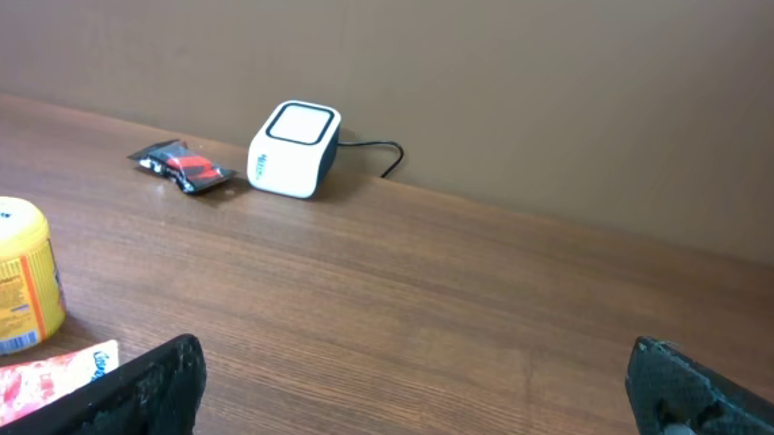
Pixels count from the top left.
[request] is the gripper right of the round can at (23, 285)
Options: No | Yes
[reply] Yes
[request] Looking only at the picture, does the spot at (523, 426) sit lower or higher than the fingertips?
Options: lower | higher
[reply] lower
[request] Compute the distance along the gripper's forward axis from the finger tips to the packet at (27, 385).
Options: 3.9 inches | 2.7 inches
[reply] 3.9 inches
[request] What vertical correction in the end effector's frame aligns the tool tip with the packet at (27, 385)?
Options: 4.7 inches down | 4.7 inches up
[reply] 4.7 inches down
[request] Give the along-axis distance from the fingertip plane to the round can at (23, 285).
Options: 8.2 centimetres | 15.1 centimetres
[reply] 15.1 centimetres
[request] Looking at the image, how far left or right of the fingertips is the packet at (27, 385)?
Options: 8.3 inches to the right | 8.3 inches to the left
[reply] 8.3 inches to the left
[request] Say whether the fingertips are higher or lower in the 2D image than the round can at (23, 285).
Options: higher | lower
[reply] lower
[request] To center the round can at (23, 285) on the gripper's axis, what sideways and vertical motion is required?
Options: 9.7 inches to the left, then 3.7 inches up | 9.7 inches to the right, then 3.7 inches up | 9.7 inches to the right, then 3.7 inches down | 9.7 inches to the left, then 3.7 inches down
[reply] 9.7 inches to the left, then 3.7 inches down
